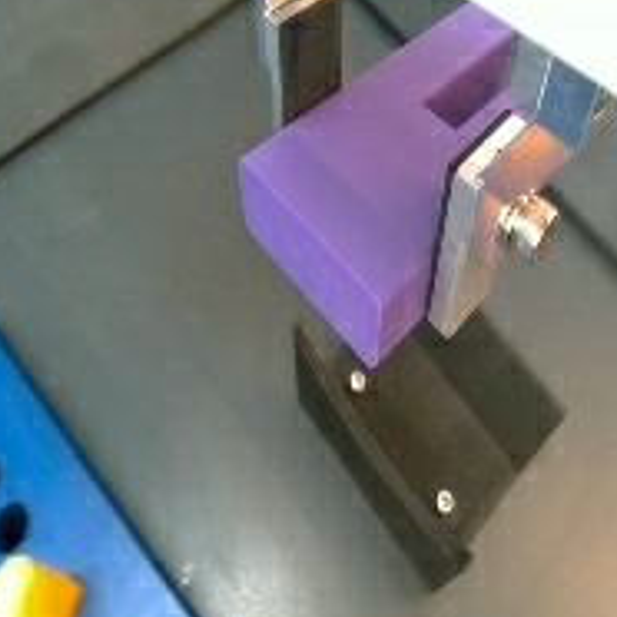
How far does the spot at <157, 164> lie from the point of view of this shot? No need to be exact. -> roughly 40 cm
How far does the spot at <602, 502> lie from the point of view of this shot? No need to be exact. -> roughly 31 cm
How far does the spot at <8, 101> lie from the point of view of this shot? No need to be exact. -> roughly 40 cm
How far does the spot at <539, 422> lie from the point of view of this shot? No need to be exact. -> roughly 30 cm
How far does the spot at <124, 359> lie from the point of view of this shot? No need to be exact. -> roughly 35 cm
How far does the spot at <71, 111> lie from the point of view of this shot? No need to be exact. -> roughly 42 cm
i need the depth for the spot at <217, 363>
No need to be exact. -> roughly 34 cm
